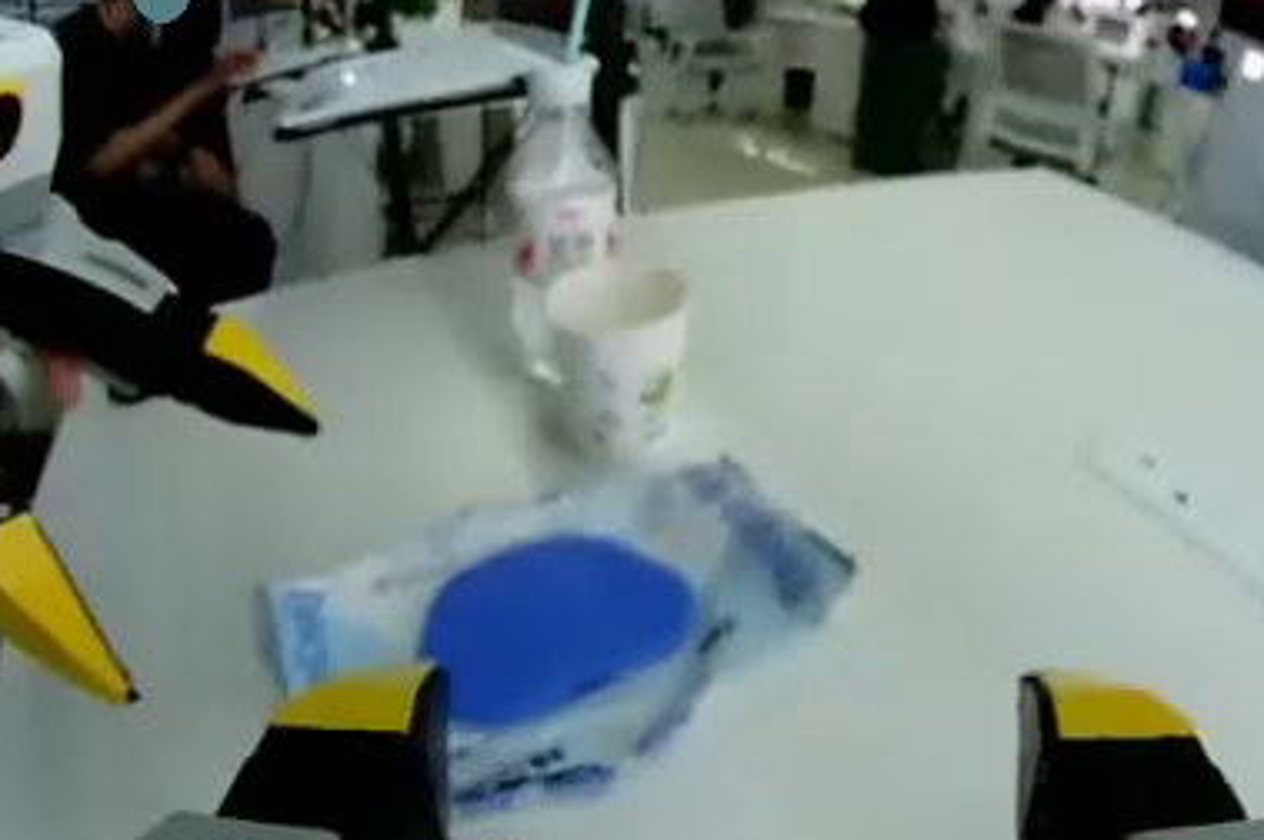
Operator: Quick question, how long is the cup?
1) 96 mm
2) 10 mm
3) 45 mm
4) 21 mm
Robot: 1
